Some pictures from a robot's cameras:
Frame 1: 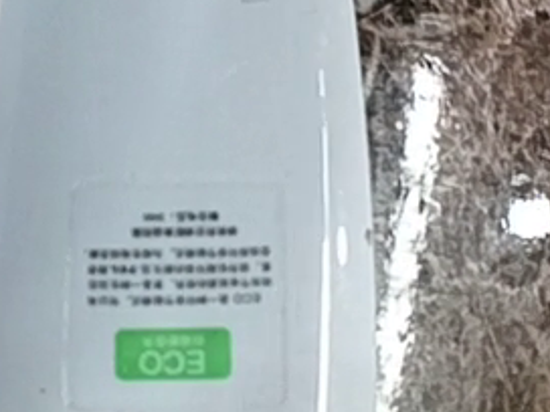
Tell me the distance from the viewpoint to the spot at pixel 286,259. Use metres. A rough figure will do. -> 0.09 m
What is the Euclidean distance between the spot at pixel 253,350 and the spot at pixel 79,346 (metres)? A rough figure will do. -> 0.02 m
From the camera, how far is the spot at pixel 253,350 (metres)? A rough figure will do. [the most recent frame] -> 0.09 m
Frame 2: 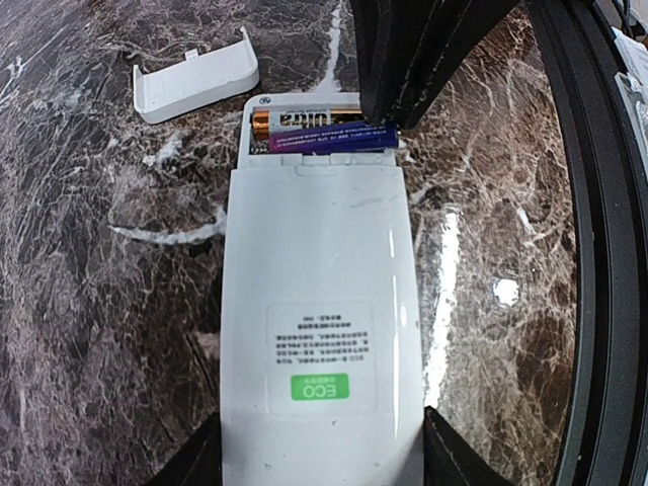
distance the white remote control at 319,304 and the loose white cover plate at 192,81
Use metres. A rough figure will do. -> 0.11 m
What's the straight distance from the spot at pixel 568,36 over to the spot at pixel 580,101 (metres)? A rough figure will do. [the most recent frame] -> 0.06 m
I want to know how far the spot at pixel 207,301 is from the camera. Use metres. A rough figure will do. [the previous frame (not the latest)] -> 0.09 m
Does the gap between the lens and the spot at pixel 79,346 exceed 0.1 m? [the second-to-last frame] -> no
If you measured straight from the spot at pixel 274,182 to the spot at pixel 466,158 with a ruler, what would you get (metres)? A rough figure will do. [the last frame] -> 0.08 m
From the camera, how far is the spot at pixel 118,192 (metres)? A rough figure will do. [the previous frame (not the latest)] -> 0.09 m
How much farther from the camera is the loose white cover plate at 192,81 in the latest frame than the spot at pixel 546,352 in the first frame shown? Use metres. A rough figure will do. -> 0.02 m
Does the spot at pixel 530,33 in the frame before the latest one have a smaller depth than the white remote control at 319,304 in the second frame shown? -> no
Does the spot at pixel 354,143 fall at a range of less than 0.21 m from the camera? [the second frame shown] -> yes
